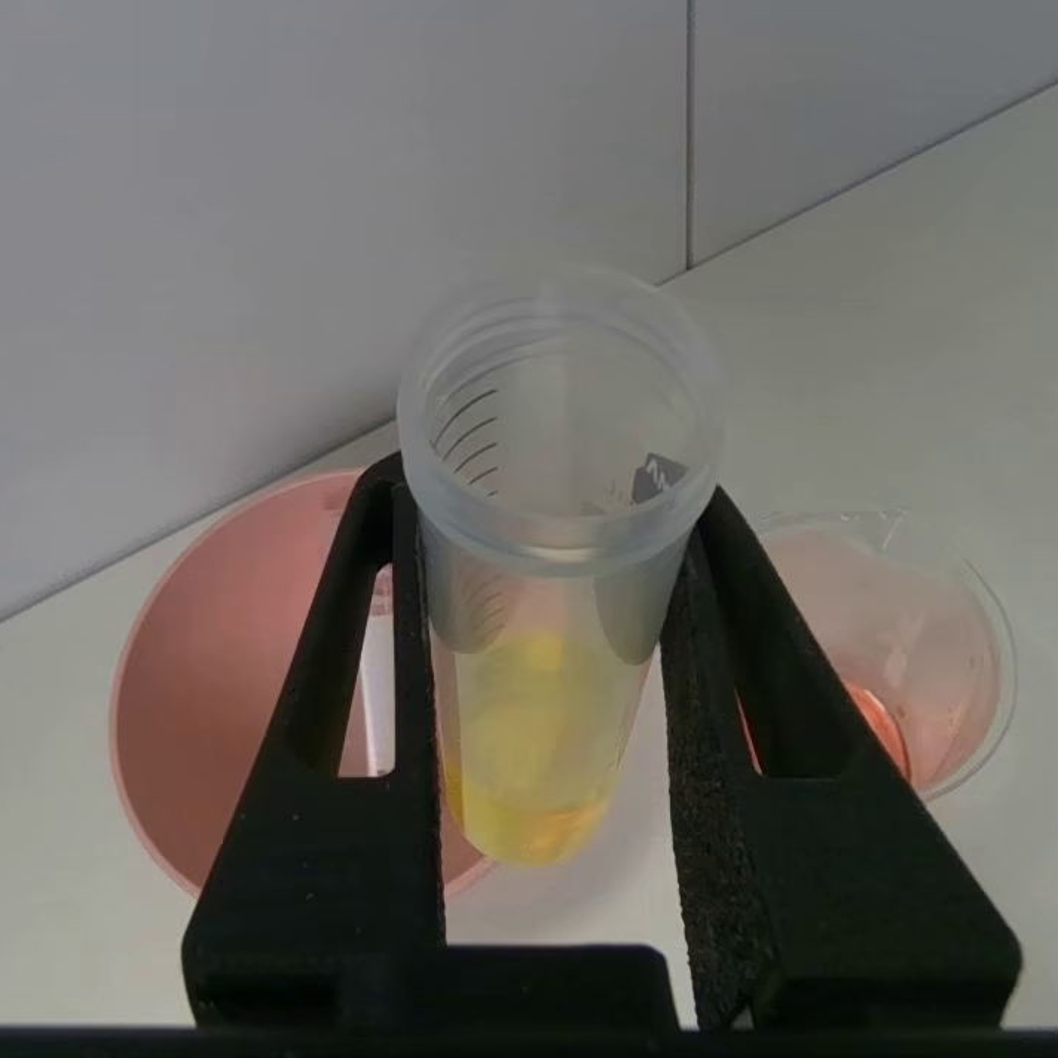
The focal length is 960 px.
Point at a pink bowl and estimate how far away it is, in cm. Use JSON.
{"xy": [226, 609], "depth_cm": 34.8}
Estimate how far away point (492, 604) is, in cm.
10.7
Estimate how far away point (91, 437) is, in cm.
36.7
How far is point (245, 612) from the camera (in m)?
0.352
